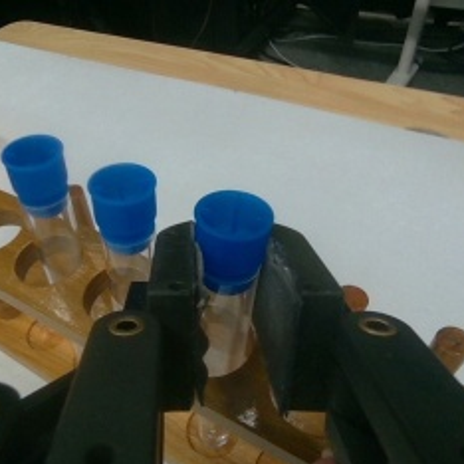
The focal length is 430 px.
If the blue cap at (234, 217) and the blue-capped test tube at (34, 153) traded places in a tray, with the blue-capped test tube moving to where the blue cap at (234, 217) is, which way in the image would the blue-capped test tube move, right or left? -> right
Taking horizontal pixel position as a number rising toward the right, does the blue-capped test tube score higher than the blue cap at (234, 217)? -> no
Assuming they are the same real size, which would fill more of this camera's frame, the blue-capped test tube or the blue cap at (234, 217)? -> the blue cap
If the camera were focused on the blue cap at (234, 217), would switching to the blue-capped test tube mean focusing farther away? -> yes
